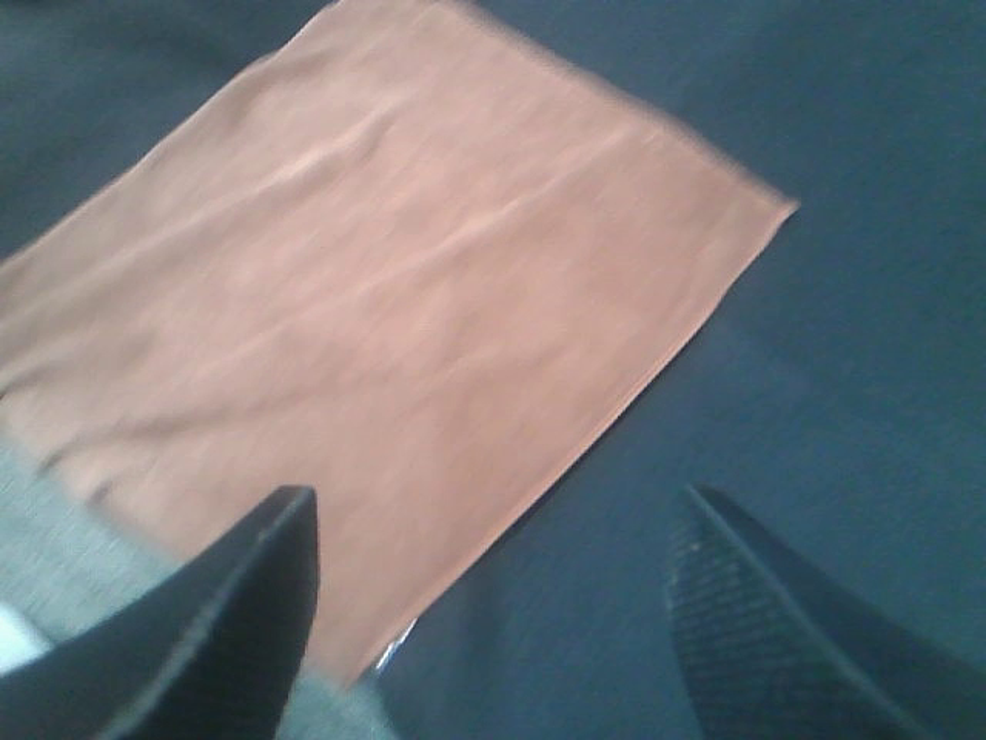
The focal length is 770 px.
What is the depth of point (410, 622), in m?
0.32
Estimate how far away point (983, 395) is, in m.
0.37
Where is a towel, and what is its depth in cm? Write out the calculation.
Location: (387, 292)
Endpoints: (132, 530), (566, 65)
Size in pixels = √((566 − 132)² + (530 − 65)²) = 636 px
Real size ≈ 32.9 cm
Distance = focal length × real size ÷ size in pixels = 770 × 32.9 ÷ 636 = 39.8 cm
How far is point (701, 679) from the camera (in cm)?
10.4
